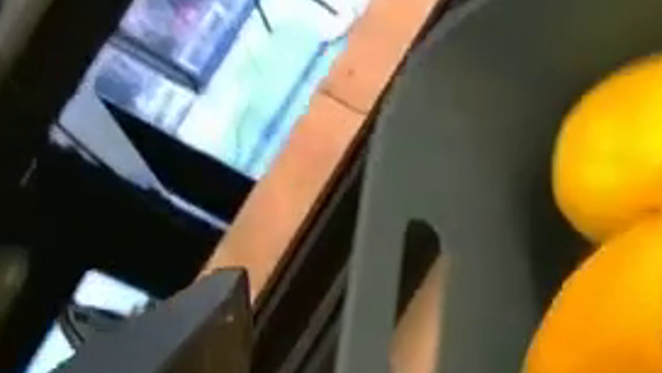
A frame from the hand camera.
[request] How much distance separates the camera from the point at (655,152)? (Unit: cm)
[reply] 18.0
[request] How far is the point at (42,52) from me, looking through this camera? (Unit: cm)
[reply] 57.3
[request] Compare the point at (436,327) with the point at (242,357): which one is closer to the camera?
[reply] point at (242,357)
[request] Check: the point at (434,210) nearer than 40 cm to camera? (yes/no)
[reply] Yes.
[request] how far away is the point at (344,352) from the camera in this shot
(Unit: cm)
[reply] 18.9
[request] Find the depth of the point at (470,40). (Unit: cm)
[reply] 22.3
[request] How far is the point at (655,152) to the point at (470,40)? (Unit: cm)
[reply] 6.6
